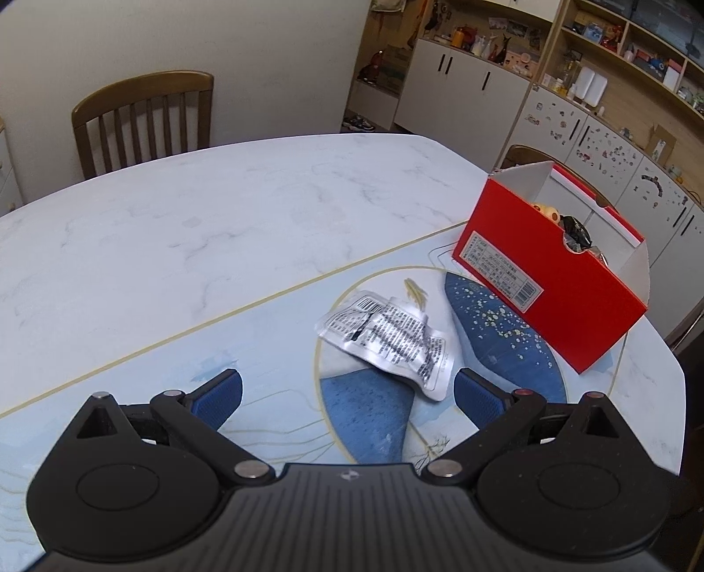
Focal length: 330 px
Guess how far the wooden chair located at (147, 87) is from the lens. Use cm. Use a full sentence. The wooden chair located at (147, 87) lies at roughly 65.6cm from the camera.
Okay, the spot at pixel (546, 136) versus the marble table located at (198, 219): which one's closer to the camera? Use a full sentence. Comparing the spot at pixel (546, 136) and the marble table located at (198, 219), the smaller distance from the camera belongs to the marble table located at (198, 219).
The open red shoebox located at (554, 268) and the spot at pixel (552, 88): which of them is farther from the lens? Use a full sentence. Of the open red shoebox located at (554, 268) and the spot at pixel (552, 88), the one farther from the camera is the spot at pixel (552, 88).
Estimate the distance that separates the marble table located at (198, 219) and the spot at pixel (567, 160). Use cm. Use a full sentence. distance from the marble table located at (198, 219) to the spot at pixel (567, 160) is roughly 203.5cm
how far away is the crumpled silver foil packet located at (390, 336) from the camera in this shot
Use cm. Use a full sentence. From the viewpoint of this photo, the crumpled silver foil packet located at (390, 336) is 24.7cm away.
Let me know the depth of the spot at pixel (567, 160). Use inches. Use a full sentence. From the lens, the spot at pixel (567, 160) is about 60.4in away.
